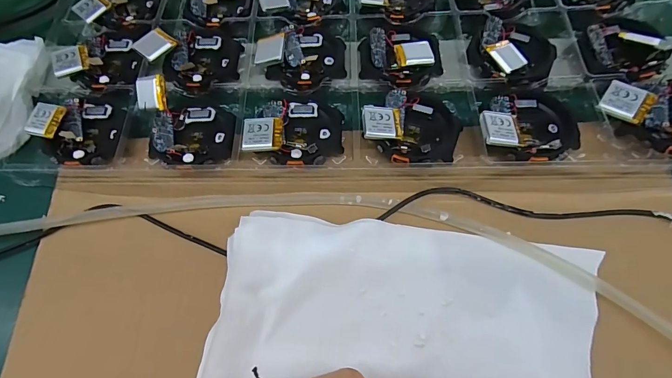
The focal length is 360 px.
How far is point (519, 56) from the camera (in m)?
0.232
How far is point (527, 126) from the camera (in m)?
0.204
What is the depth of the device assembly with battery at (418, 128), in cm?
21.8
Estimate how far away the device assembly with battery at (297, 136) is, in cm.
22.3
